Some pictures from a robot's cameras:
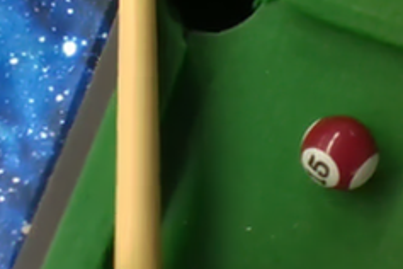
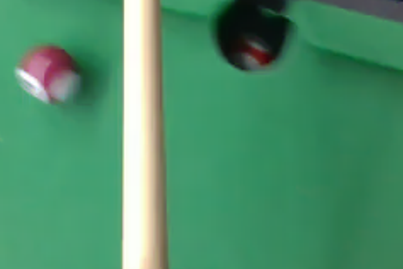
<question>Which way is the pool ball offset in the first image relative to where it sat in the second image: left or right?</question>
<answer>right</answer>
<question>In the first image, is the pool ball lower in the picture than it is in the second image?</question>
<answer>yes</answer>
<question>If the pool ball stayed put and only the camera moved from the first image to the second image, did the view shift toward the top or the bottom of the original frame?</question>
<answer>the bottom</answer>
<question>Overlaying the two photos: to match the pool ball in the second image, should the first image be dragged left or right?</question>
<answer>left</answer>
